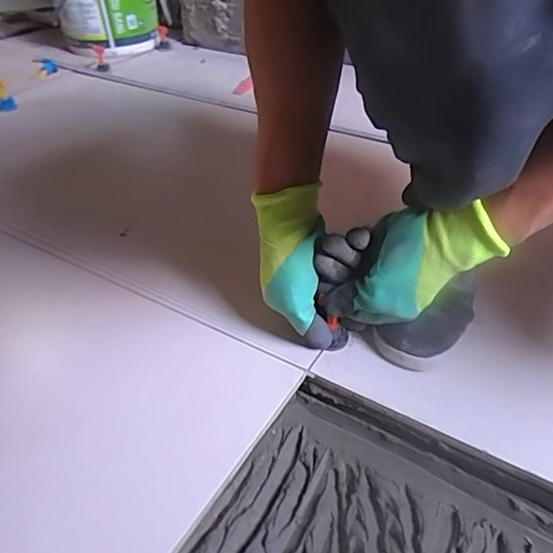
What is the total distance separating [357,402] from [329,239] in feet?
0.488

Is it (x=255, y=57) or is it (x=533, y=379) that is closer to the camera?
(x=255, y=57)

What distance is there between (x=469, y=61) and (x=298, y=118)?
9.28 inches

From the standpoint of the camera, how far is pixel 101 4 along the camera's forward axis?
1.062 meters

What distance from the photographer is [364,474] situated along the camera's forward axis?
40.0 cm

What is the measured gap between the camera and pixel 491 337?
48.2 centimetres

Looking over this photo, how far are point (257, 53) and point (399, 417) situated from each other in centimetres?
31.7

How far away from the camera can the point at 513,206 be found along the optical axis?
351mm

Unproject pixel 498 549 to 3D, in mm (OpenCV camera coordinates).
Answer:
(155, 190, 360)

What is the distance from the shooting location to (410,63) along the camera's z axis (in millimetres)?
194

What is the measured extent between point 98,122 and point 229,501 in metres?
0.772

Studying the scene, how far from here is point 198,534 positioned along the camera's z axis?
1.248 feet

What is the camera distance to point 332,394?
0.473 m

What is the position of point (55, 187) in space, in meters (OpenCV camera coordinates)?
(-0.372, -0.152, 0.893)

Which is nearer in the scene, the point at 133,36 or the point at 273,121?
the point at 273,121

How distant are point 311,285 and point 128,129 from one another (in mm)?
656

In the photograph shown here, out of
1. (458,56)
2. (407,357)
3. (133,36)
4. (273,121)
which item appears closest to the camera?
(458,56)

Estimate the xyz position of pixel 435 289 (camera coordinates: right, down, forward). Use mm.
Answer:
(128, 10, 409)

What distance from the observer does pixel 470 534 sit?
36.5 cm

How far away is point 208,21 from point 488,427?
104.5cm

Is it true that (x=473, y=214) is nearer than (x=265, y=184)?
Yes

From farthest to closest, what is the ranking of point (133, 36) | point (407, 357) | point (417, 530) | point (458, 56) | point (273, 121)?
point (133, 36)
point (407, 357)
point (273, 121)
point (417, 530)
point (458, 56)

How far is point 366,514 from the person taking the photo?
380 millimetres
